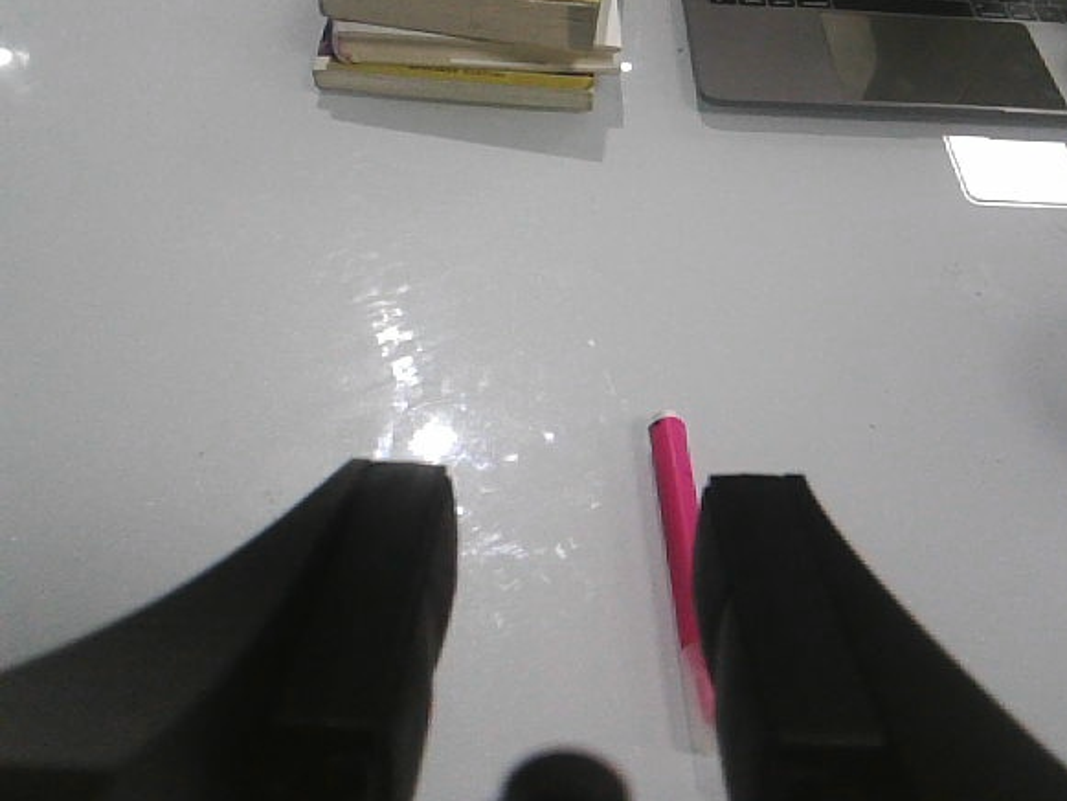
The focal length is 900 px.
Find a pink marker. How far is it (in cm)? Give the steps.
Pixel: (674, 539)
Edge pixels: (666, 416), (709, 725)
Span in the image = √((709 − 666)² + (725 − 416)²) = 312 px
Physical span ≈ 11.7 cm
Distance = focal length × physical span ÷ span in the image = 900 × 11.7 ÷ 312 = 33.8 cm
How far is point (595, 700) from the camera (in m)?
0.320
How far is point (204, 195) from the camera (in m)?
0.445
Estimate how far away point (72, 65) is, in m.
0.493
